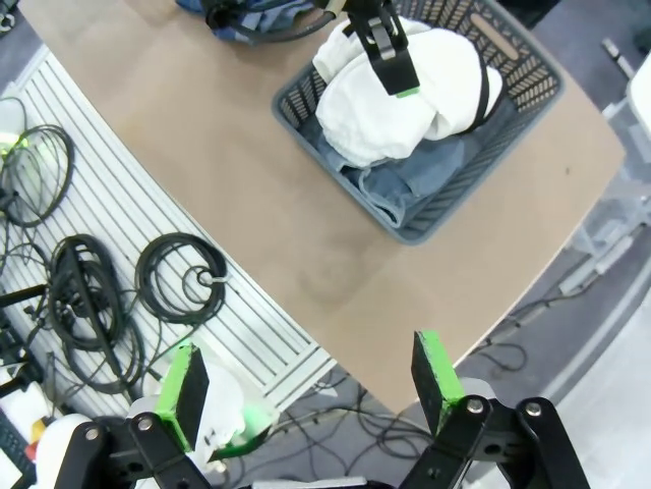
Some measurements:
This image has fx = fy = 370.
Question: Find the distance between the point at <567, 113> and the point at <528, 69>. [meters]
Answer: 0.148 m

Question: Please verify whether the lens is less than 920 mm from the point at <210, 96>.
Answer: Yep

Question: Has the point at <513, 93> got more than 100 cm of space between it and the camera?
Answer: Nope

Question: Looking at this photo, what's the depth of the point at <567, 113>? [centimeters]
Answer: 47.8 cm

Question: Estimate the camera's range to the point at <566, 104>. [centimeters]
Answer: 47.8 cm

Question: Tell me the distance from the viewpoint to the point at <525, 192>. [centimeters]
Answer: 48.8 cm

